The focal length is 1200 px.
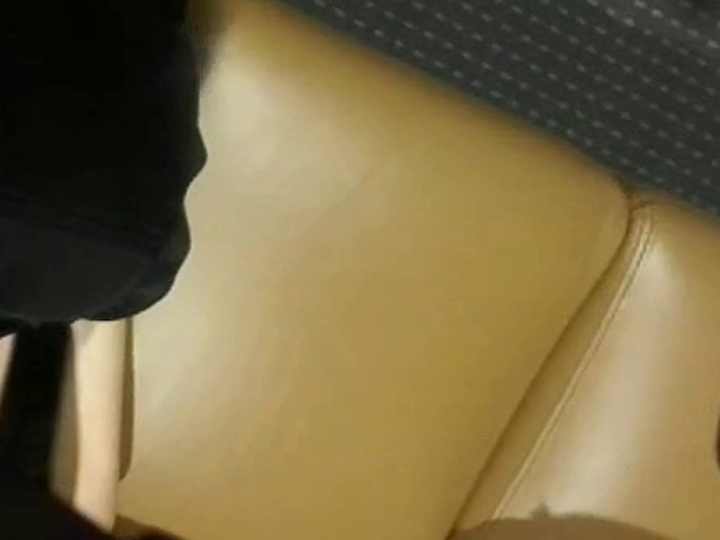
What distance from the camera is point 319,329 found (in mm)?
1081

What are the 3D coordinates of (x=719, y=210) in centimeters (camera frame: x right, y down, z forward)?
(46.4, -7.9, 166.9)

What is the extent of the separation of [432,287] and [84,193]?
67.3cm

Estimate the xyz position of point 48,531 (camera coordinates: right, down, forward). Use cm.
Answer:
(-2.8, 2.4, 10.7)

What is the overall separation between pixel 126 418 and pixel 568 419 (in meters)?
0.412

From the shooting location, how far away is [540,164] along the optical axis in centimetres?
112.6

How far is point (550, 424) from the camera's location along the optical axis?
1153mm

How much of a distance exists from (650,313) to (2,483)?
108.2cm

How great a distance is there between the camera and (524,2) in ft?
5.015

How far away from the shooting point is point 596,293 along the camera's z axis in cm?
115.7

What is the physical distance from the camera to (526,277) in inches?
44.30

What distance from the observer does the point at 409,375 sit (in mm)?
1117

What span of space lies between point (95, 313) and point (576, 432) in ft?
2.324

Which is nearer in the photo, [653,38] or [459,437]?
[459,437]

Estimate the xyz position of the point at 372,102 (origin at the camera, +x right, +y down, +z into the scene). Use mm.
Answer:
(8, -146, 1058)

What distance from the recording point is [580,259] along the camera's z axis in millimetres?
1138

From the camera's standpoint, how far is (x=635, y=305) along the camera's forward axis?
114.9cm

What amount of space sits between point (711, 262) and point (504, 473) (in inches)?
10.68

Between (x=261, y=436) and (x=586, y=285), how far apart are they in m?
0.330
